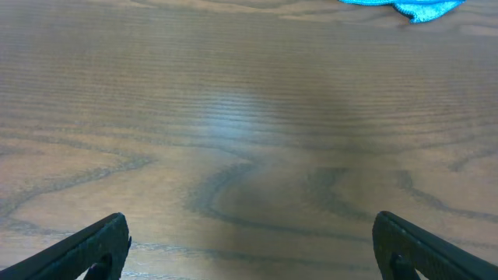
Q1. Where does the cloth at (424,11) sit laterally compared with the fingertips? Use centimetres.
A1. Right by 21.5cm.

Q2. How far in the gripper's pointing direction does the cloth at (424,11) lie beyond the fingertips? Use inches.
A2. Roughly 10.7in.

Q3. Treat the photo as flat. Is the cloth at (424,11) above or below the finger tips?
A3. Above.

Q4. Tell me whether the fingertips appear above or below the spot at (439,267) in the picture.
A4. Above.

